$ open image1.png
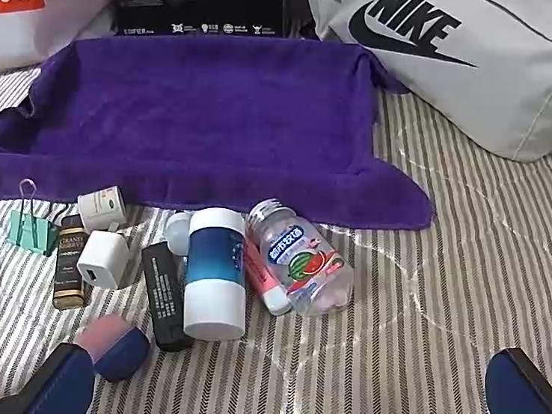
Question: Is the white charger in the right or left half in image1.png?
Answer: Left.

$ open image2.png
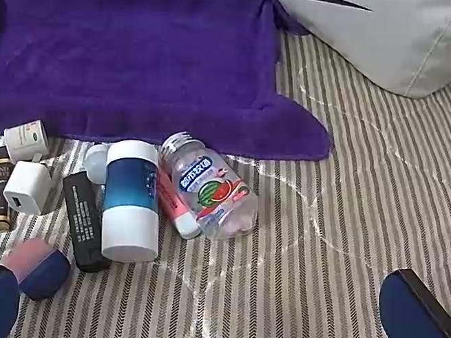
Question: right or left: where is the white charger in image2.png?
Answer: Left.

